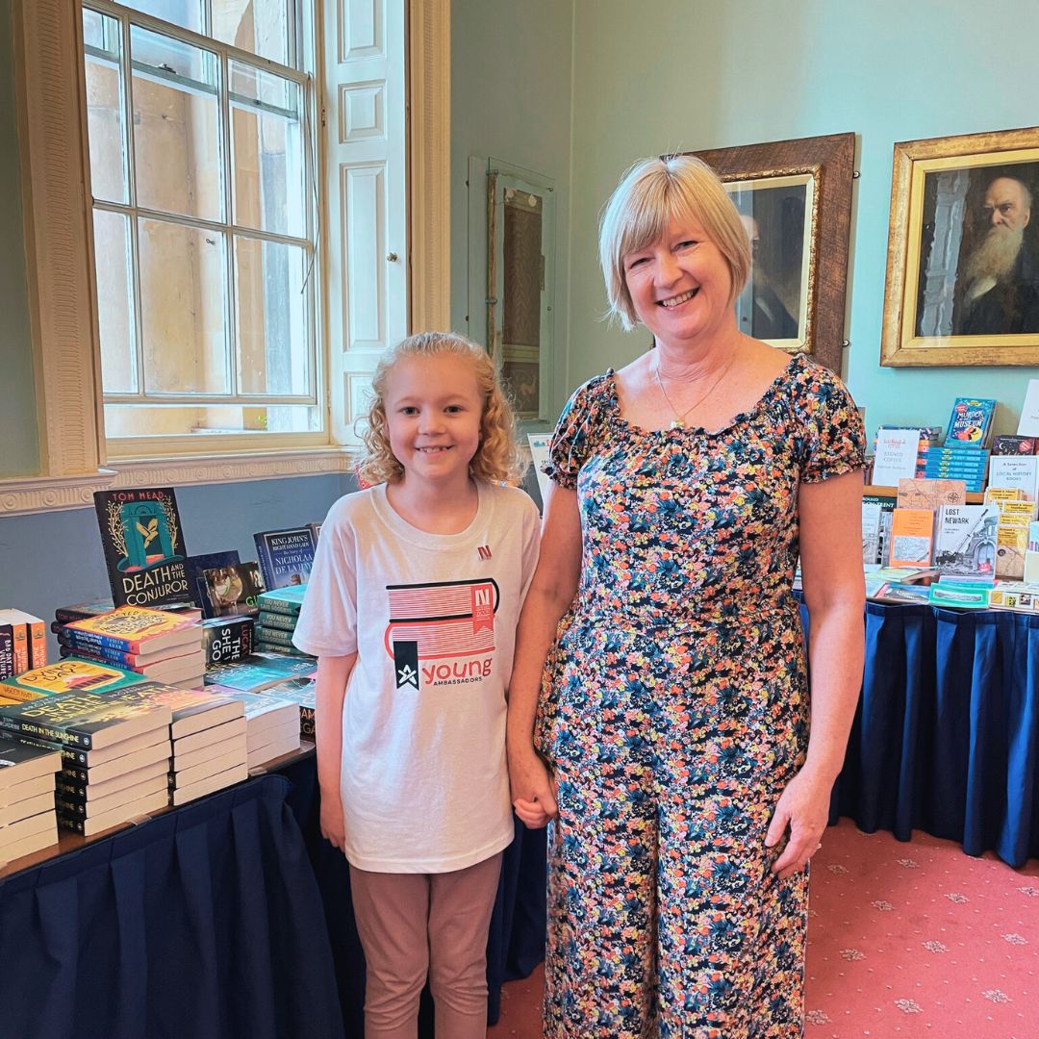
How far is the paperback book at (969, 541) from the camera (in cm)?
289.1
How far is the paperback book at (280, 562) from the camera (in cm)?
203.7
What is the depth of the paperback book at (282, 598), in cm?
184.0
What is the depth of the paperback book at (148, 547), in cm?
173.8
